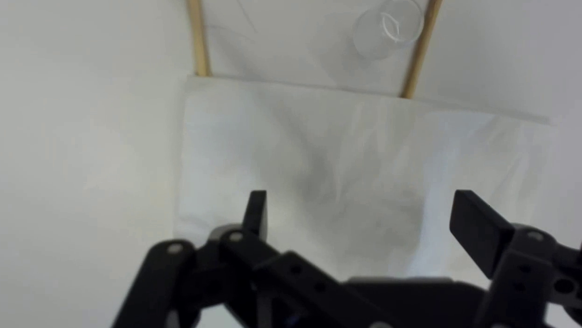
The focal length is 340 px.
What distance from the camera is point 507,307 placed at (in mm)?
75

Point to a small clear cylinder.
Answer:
(389, 28)

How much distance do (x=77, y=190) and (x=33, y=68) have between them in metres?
0.064

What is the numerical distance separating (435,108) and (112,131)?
175 mm

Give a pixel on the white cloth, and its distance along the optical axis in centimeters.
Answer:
(281, 130), 18.7 centimeters

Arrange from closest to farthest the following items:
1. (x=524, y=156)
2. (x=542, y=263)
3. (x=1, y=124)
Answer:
(x=542, y=263) → (x=1, y=124) → (x=524, y=156)

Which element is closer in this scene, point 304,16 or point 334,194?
point 304,16

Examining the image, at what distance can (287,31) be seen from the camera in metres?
0.177

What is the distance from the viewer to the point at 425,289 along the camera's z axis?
0.303 feet

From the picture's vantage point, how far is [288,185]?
19.3cm

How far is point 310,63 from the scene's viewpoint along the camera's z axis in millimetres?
181

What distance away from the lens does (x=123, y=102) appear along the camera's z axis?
176mm

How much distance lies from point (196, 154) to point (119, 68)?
0.185ft

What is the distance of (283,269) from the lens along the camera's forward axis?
0.299ft

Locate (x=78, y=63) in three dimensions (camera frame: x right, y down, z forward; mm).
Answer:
(-105, -50, 170)

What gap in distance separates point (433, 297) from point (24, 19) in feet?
0.684

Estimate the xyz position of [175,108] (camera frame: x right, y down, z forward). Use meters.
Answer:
(-0.060, -0.029, 0.179)

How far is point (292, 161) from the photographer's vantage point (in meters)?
0.191
